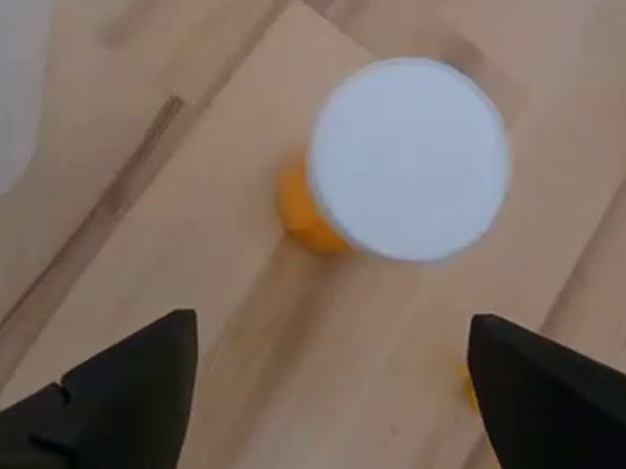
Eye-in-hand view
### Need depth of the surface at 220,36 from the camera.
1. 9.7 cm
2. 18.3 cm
2

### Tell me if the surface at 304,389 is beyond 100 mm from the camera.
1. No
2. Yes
2

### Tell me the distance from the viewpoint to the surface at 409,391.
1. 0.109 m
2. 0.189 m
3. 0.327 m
2

